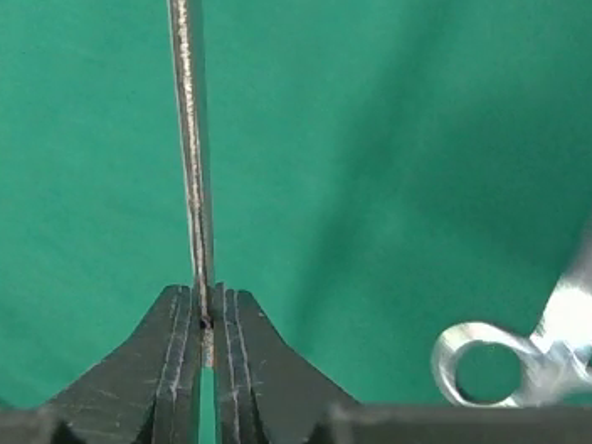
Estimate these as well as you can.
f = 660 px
please estimate depth for pixel (544, 116)
(Unit: centimetres)

16.6 cm

What's farther from the viewpoint: pixel (47, 37) or pixel (495, 202)?

pixel (47, 37)

Need the closer of pixel (446, 135) and pixel (7, 204) to the camera.

pixel (446, 135)

Please tell me the depth of pixel (5, 54) as seen from the camera. (Unit: centimetres)

23.2 cm

